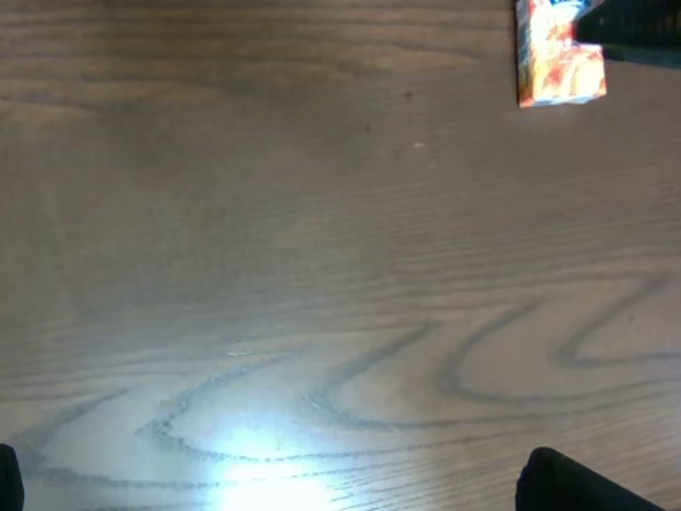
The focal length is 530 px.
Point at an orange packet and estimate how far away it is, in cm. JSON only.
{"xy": [562, 79], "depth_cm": 36.1}
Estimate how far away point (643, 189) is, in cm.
39.4
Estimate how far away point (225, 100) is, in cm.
35.1
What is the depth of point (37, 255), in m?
0.339
